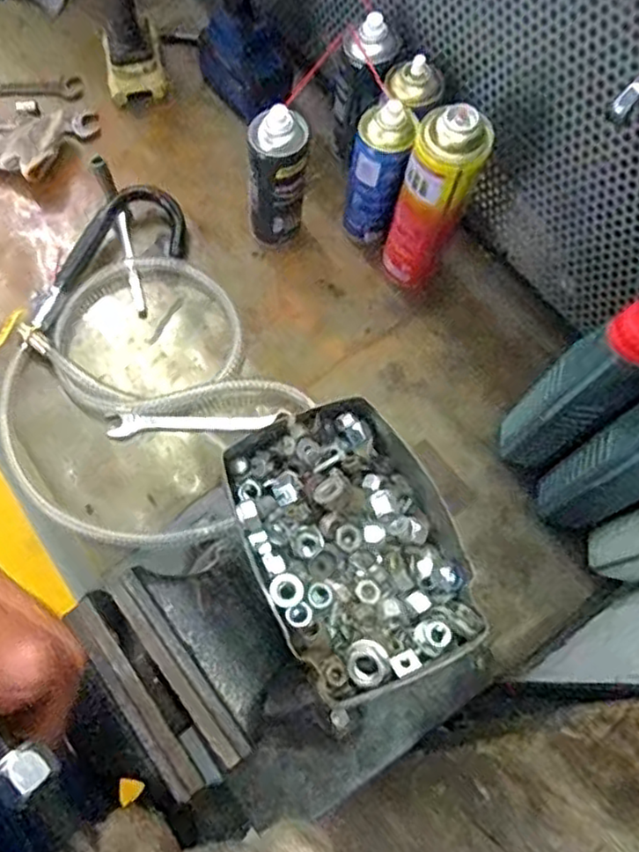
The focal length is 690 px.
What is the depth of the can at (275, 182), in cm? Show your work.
Endpoints: (279, 103), (279, 245)
Real size ≈ 16.0 cm
Size in the image = 245 − 103 = 142 px
Depth = focal length × real size ÷ size in the image = 690 × 16.0 ÷ 142 = 77.7 cm
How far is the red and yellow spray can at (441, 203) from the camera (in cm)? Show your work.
Endpoints: (472, 105), (389, 276)
Real size ≈ 20.0 cm
Size in the image = √((472 − 389)² + (276 − 105)²) = 190 px
Depth = focal length × real size ÷ size in the image = 690 × 20.0 ÷ 190 = 72.6 cm
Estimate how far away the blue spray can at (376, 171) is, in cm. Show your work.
Endpoints: (395, 99), (356, 243)
Real size ≈ 16.8 cm
Size in the image = √((395 − 356)² + (243 − 99)²) = 149 px
Depth = focal length × real size ÷ size in the image = 690 × 16.8 ÷ 149 = 77.8 cm
